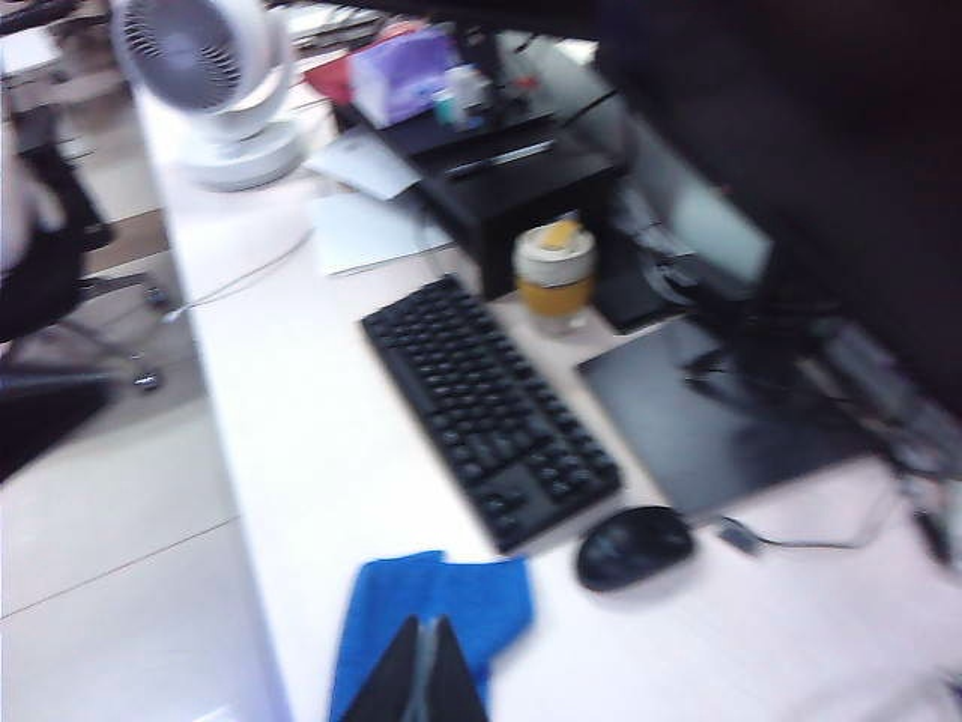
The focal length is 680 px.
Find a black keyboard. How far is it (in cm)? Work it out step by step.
Location: (529, 467)
Endpoints: (433, 439), (538, 374)
Apparent size = sqrt((538 - 433)^2 + (439 - 374)^2) = 123 px
True size ≈ 12.8 cm
Depth = focal length * true size / apparent size = 680 * 12.8 / 123 = 70.8 cm
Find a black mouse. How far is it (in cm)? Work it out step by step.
Location: (642, 540)
Endpoints: (578, 569), (683, 521)
Apparent size = sqrt((683 - 578)^2 + (569 - 521)^2) = 115 px
True size ≈ 10.4 cm
Depth = focal length * true size / apparent size = 680 * 10.4 / 115 = 61.5 cm
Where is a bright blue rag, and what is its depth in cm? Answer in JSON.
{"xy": [486, 597], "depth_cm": 58.3}
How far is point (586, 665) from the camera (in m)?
0.55
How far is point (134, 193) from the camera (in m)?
2.67
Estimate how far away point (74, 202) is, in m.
1.66
